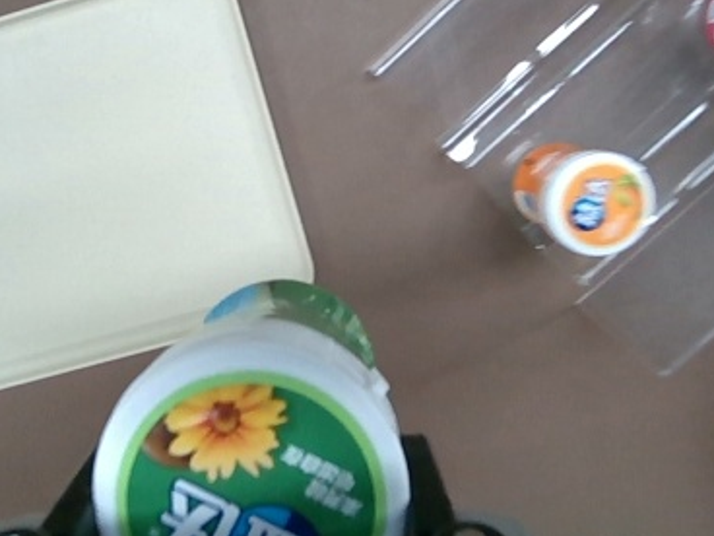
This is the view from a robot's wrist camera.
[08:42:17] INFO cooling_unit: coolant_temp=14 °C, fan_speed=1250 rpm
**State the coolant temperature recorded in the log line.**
14 °C

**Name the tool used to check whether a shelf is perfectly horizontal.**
A spirit level

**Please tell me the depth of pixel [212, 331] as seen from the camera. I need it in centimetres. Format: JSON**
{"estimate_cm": 13.5}

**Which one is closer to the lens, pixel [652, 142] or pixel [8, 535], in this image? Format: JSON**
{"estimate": "pixel [8, 535]"}

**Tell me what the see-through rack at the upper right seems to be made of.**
It seems to be made of clear plastic.

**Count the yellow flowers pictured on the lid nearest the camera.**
One flower

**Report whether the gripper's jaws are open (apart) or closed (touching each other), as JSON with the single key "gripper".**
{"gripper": "open"}

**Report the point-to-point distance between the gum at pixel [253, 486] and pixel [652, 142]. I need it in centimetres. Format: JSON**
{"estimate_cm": 50.1}

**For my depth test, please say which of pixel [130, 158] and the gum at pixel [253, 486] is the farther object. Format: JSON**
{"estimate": "pixel [130, 158]"}

